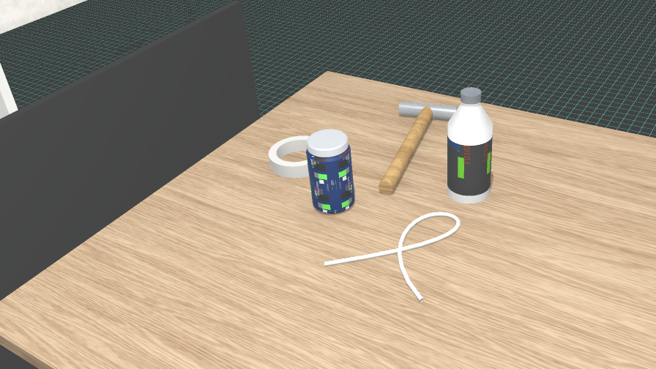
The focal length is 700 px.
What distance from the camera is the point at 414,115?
1.34 metres

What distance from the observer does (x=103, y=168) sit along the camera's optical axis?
1.41m

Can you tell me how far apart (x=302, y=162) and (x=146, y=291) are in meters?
0.35

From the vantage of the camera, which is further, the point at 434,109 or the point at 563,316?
the point at 434,109

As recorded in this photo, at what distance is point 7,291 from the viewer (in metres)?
1.29

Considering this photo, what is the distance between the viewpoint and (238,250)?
41.47 inches

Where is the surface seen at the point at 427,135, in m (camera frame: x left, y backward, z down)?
(-0.182, -1.283, -0.090)

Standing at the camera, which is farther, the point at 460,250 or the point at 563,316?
the point at 460,250

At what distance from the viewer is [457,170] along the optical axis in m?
1.07

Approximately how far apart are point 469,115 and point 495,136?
250 mm

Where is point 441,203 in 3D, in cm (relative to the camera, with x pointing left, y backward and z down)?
(-17.9, -110.6, 3.0)

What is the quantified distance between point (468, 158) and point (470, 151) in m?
0.01

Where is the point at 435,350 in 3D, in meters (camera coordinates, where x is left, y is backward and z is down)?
(-0.132, -0.855, 0.203)

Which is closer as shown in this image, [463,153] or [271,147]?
[463,153]

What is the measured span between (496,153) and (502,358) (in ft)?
1.53

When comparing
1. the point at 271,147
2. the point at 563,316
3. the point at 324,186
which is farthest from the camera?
the point at 271,147

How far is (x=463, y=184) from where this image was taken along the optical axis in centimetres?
108.1

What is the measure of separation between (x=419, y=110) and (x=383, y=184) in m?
0.26

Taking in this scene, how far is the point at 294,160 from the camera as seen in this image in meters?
1.25

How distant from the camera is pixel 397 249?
1012mm

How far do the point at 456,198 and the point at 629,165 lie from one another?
0.30 meters

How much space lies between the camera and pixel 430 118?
1.31m

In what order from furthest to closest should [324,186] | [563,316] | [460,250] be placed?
[324,186] → [460,250] → [563,316]
